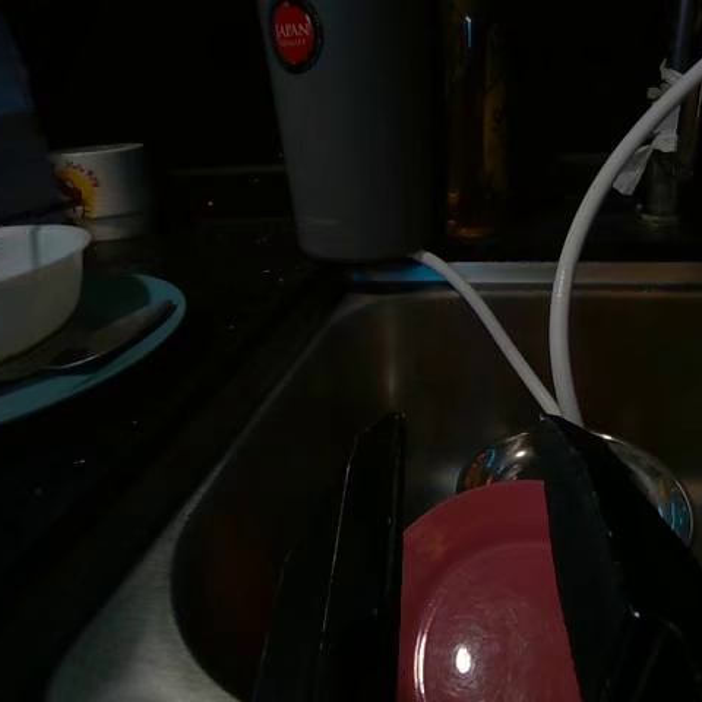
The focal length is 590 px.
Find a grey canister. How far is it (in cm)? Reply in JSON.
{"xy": [351, 65], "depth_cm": 39.9}
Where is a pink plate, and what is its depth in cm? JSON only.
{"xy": [484, 635], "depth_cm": 33.4}
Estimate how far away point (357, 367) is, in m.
0.435
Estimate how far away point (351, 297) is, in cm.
45.7
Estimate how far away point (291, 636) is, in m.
0.063
